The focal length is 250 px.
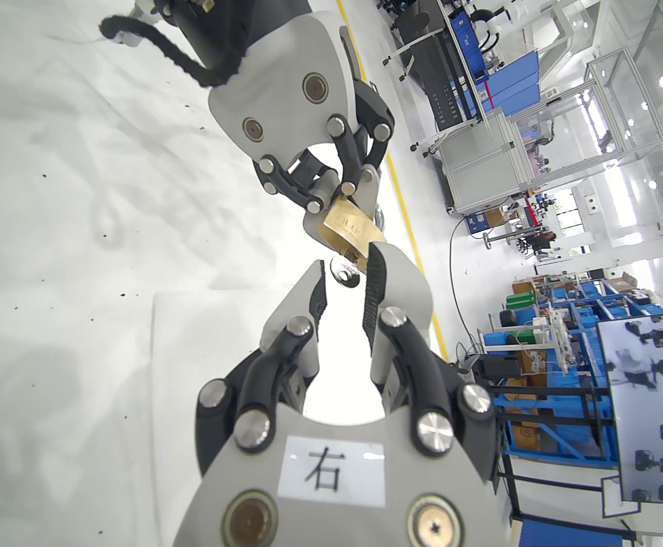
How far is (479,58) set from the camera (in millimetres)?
2211

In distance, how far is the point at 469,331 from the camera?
2.597 meters

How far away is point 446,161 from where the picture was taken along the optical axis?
301.0 centimetres

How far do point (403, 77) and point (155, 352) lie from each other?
146.37 inches

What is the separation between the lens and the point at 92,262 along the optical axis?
0.496 feet

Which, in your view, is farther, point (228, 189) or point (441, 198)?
point (441, 198)

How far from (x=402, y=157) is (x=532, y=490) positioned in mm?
3559

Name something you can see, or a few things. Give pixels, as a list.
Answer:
- black braided cable [171, 53]

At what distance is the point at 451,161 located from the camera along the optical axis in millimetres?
2972

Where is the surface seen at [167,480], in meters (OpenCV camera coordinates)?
(-0.114, 0.144, 0.150)

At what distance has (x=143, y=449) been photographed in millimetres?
147

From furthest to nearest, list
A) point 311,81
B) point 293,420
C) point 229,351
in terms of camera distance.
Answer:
point 229,351 > point 311,81 > point 293,420

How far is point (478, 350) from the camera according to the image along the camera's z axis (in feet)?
8.713

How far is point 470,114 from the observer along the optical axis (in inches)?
96.83

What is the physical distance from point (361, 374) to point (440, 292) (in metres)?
2.208

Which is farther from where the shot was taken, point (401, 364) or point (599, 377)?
point (599, 377)

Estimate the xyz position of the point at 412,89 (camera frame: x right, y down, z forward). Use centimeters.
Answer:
(98.5, -229.3, 317.5)

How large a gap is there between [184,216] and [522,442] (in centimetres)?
330.6
